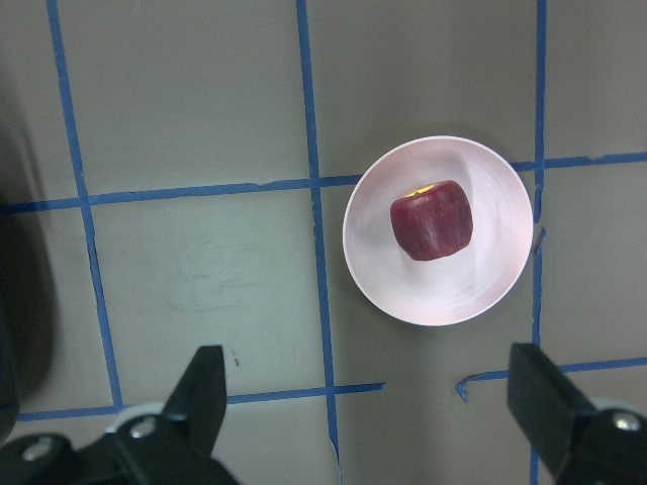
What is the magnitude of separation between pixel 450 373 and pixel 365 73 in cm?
34.4

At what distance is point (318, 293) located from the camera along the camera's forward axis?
0.518 meters

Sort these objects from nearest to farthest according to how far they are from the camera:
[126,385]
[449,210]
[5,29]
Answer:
[449,210] → [5,29] → [126,385]

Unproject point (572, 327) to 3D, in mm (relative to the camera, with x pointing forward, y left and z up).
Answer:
(540, -275, -100)

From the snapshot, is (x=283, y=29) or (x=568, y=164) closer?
(x=283, y=29)

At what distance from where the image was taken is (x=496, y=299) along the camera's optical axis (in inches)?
19.71

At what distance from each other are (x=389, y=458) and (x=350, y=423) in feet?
0.218

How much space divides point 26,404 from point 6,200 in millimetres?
229

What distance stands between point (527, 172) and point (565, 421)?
0.440 meters

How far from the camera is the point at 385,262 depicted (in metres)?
0.508

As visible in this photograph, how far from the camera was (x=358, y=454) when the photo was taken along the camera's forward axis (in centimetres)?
55.8

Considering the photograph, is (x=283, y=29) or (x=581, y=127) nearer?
(x=283, y=29)

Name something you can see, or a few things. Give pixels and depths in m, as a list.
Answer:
- apple (434,218): 0.424 m
- plate (485,274): 0.513 m

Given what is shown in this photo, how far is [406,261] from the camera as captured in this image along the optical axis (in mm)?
510

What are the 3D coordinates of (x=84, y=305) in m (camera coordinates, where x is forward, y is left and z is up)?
(0.509, 0.266, -0.070)

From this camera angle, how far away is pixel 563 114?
0.494m

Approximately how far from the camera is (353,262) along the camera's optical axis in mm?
487

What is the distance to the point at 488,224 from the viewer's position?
19.99 inches
